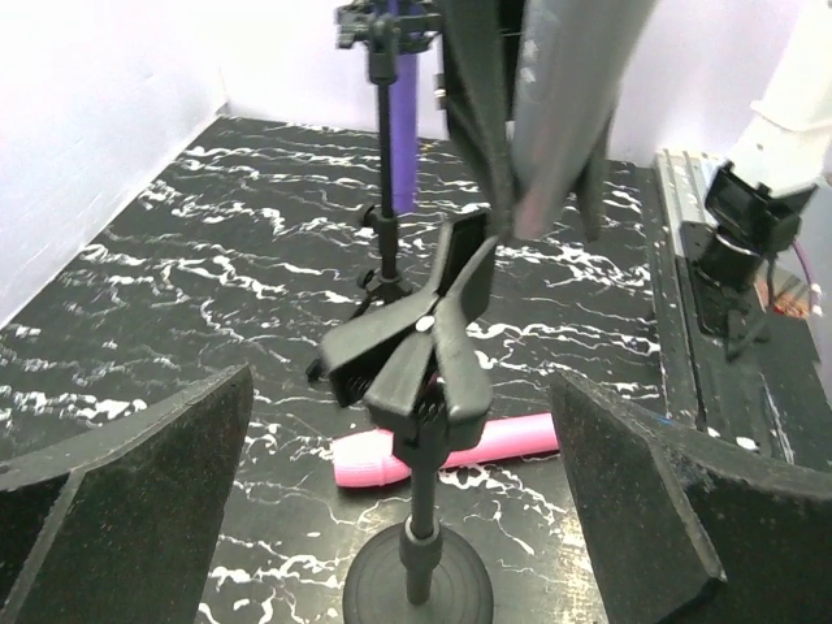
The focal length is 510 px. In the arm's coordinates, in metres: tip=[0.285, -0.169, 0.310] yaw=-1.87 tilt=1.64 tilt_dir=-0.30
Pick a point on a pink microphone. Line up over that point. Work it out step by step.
Pink microphone: pixel (365, 462)
Going straight down, the gripper lands at: (400, 378)
Offset right in the image ~ -0.034 m
Offset up in the image ~ 0.107 m (measured parallel to the ground, though from here the point appears below the landing spot)
Image right, in the arm's axes = (cos(yaw), sin(yaw)) = (cos(-1.87), sin(-1.87)) = (-0.295, -0.956)
Image up, in the arm's axes = (-sin(yaw), cos(yaw)) = (0.956, -0.295)
Move = offset right * image right + offset up * image up = -0.034 * (-0.295, -0.956) + 0.107 * (0.956, -0.295) = (0.112, 0.001) m
Target = tip + move = (0.285, -0.169) + (0.112, 0.001) = (0.397, -0.168) m
Length of the move = sqrt(0.112**2 + 0.001**2) = 0.112 m
Lined up before the move (within 0.02 m)? 0.112 >= 0.02, so no
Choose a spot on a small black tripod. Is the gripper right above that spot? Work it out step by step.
Small black tripod: pixel (391, 35)
Going straight down, the gripper lands at: (400, 378)
Offset right in the image ~ -0.006 m
Offset up in the image ~ 0.257 m
Image right, in the arm's axes = (cos(yaw), sin(yaw)) = (cos(-1.87), sin(-1.87)) = (-0.295, -0.956)
Image up, in the arm's axes = (-sin(yaw), cos(yaw)) = (0.956, -0.295)
Move = offset right * image right + offset up * image up = -0.006 * (-0.295, -0.956) + 0.257 * (0.956, -0.295) = (0.247, -0.070) m
Target = tip + move = (0.285, -0.169) + (0.247, -0.070) = (0.532, -0.239) m
Length of the move = sqrt(0.247**2 + (-0.070)**2) = 0.257 m
Lined up (within 0.02 m)? 0.257 >= 0.02, so no
